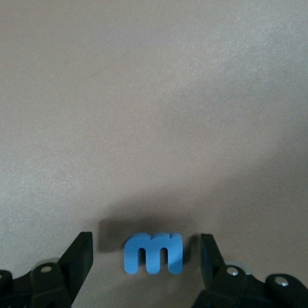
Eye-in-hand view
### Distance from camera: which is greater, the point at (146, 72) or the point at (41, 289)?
The point at (146, 72).

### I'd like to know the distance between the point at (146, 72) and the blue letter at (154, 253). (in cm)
11.1 centimetres.

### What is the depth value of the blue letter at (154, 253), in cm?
15.0 centimetres.

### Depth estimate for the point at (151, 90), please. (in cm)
15.5 centimetres.

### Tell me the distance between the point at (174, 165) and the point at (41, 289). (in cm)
9.4 centimetres.

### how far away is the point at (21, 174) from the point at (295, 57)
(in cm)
18.7 centimetres.

